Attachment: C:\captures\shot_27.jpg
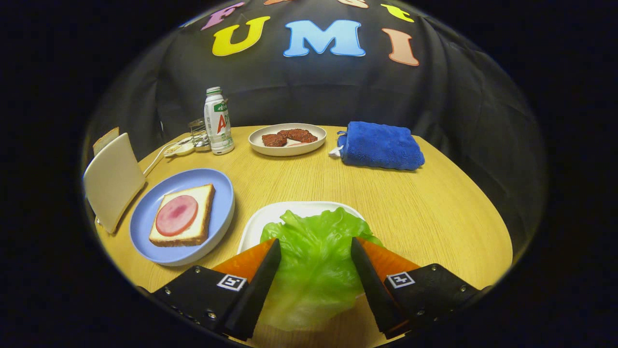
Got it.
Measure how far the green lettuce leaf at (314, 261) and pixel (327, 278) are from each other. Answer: 0.023 meters.
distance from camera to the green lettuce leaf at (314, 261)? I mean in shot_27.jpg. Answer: 0.128 meters.
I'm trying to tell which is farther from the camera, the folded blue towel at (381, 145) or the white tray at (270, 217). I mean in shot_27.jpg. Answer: The folded blue towel.
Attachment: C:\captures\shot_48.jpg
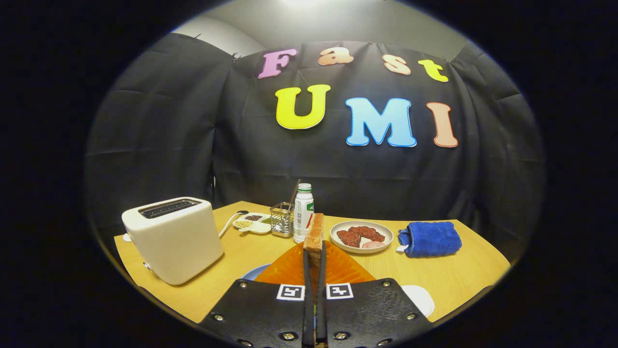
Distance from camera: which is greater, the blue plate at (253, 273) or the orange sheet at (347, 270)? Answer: The blue plate.
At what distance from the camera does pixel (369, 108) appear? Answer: 0.697 meters.
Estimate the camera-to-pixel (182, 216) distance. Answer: 0.190 meters.
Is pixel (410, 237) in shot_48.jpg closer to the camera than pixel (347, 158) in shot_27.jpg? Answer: No.
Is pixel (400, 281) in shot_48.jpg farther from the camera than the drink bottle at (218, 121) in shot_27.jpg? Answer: No.
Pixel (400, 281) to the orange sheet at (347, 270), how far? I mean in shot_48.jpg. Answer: 0.274 meters.
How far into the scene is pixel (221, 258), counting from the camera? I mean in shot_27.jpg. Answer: 0.138 meters.
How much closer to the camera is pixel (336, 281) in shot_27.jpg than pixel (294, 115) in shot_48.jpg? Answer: 0.683 meters.
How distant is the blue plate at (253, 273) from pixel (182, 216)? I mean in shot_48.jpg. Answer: 0.174 meters.
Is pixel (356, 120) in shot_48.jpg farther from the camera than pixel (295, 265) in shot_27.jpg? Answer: Yes.
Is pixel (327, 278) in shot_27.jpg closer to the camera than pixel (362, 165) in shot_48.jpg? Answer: Yes.
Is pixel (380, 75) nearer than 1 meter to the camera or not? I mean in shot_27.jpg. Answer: Yes.
